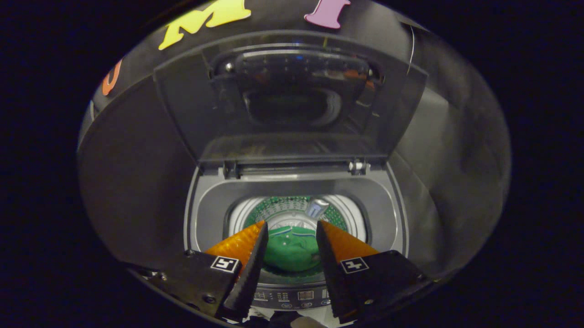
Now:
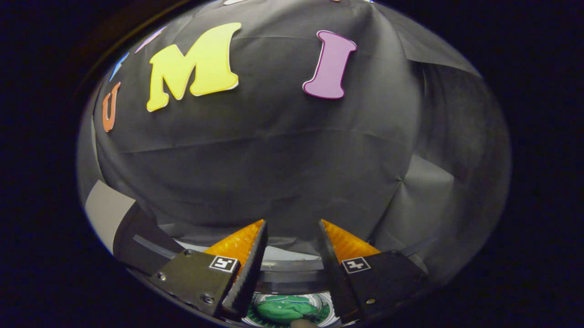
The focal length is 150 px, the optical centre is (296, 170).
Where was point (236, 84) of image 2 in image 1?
[249, 14]
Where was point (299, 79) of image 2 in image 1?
[302, 12]
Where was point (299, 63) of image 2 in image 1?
[303, 6]
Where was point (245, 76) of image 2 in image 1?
[256, 11]
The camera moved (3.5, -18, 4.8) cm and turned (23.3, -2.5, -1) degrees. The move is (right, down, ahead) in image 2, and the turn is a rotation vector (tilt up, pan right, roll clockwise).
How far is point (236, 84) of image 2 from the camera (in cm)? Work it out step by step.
Same point in image 1: (249, 14)
Lens distortion: too large to triangulate
Estimated depth ≈ 32.0 cm
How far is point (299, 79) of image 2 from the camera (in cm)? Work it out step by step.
Same point in image 1: (302, 12)
Lens distortion: too large to triangulate
Estimated depth ≈ 35.8 cm
